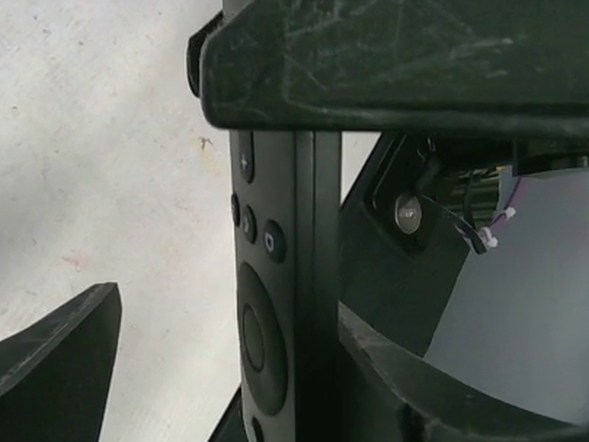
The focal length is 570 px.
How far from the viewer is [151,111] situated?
30.5 cm

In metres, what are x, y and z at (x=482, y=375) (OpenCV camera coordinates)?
(0.158, 0.132, 0.500)

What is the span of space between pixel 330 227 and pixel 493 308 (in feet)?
1.496

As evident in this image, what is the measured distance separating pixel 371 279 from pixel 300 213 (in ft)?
1.066

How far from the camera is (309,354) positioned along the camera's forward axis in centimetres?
10.3

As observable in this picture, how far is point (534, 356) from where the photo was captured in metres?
0.559

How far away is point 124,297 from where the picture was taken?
11.38 inches

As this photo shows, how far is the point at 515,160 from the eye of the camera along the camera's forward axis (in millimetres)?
403

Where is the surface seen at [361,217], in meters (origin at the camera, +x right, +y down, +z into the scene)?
(0.046, -0.002, 0.409)

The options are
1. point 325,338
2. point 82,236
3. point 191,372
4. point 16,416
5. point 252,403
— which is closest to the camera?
point 16,416

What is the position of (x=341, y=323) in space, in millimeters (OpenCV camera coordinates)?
(9, 20, 115)

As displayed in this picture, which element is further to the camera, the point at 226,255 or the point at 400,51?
the point at 226,255

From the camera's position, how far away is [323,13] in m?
0.079

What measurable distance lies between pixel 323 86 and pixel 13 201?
0.721 ft

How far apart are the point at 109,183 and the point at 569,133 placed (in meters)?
0.242

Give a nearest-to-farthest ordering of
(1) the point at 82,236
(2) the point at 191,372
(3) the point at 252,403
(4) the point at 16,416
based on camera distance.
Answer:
(4) the point at 16,416 → (3) the point at 252,403 → (1) the point at 82,236 → (2) the point at 191,372

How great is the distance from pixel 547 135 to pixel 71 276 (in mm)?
239

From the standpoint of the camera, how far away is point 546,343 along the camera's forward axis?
0.574 meters

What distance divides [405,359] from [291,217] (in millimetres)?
31

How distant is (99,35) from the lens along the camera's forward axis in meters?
0.286

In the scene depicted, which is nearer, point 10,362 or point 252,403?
point 10,362

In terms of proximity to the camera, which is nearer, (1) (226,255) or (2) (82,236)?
(2) (82,236)

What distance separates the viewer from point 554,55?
0.283 feet
